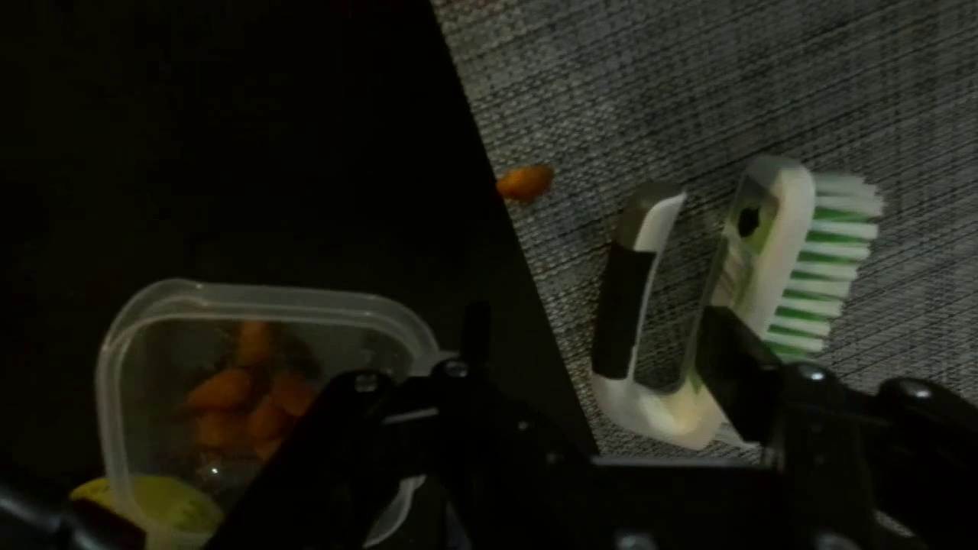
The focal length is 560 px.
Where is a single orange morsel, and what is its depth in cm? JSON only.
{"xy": [526, 183], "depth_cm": 17.4}
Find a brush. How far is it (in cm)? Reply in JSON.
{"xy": [782, 251], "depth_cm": 15.9}
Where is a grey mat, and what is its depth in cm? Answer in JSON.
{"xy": [864, 84], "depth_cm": 18.1}
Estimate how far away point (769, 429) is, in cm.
12.8
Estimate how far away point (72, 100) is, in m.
0.147
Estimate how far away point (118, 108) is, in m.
0.150
